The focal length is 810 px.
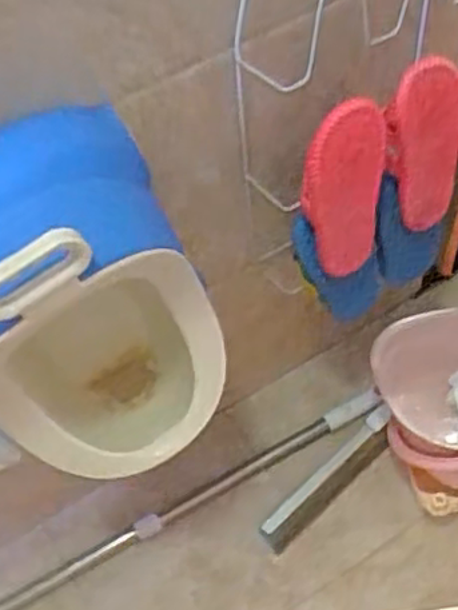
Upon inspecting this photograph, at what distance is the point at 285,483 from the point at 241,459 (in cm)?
7.1

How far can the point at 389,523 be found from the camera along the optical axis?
1.040 m

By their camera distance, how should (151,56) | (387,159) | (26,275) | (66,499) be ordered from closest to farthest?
(26,275) < (151,56) < (387,159) < (66,499)

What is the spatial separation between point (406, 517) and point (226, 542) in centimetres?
24.5

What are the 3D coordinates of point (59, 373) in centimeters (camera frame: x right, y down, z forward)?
(-17.1, 7.1, 85.0)

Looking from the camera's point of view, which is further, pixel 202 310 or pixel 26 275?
pixel 202 310

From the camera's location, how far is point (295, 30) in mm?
733

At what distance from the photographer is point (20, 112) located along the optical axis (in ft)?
2.158

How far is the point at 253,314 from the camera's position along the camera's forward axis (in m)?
1.024

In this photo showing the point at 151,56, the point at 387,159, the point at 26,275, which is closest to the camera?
the point at 26,275

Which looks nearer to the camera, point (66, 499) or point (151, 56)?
point (151, 56)

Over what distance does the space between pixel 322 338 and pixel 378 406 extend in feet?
0.463

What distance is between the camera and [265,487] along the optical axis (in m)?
1.107

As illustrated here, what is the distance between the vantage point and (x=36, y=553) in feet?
3.685

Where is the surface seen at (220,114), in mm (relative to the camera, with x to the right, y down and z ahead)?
(-5, -168, 752)

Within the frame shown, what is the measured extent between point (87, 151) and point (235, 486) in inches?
22.99

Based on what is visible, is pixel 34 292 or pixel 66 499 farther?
pixel 66 499

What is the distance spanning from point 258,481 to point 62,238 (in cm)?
61.4

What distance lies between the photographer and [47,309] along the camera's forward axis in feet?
2.100

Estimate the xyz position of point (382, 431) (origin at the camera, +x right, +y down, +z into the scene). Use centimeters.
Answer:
(21.3, 17.6, 110.4)

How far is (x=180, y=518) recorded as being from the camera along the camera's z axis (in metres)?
1.104

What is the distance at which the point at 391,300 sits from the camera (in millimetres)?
1185

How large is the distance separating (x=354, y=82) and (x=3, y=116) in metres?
0.342
